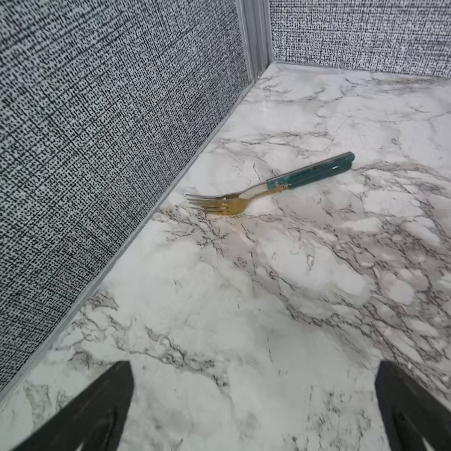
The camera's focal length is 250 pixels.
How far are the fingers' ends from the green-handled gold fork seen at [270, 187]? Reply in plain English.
Distance is 9.0 inches.
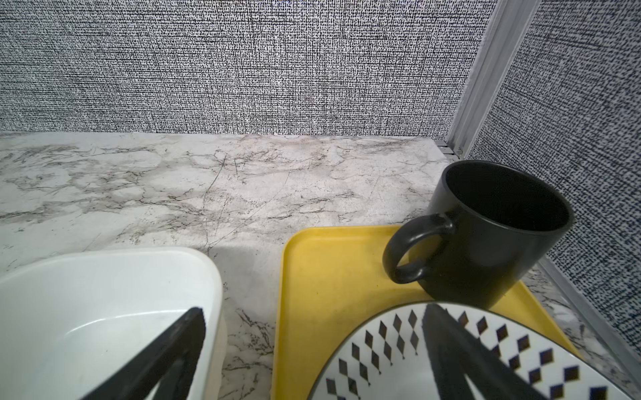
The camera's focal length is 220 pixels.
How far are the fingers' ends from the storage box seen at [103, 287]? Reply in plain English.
Distance is 7.7 inches.
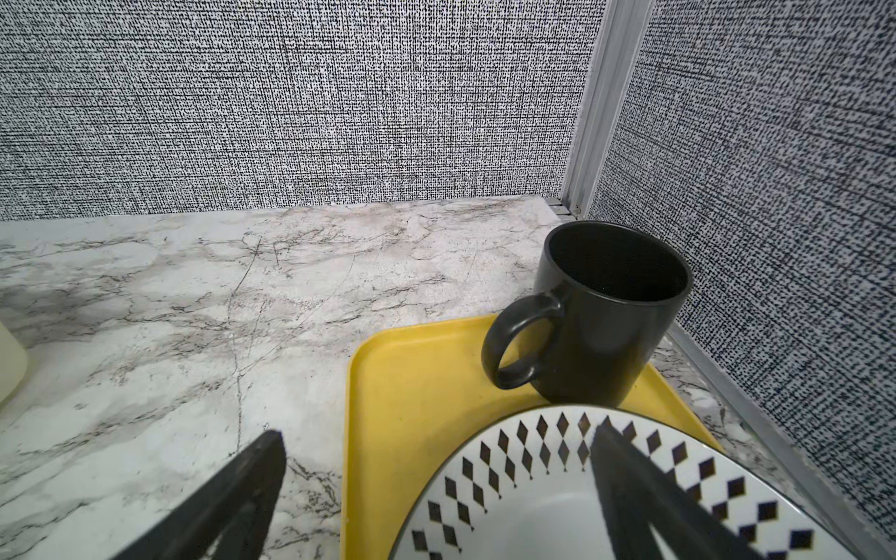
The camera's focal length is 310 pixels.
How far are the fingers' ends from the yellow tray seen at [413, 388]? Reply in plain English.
Distance is 5.4 inches.
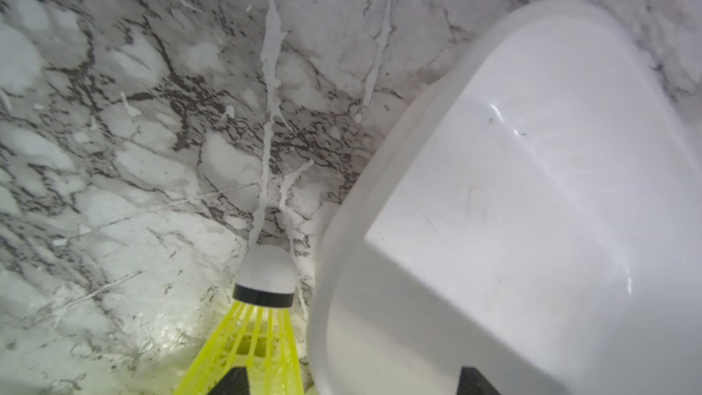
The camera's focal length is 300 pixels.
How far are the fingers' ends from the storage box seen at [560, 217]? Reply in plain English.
Distance is 6.6 inches.
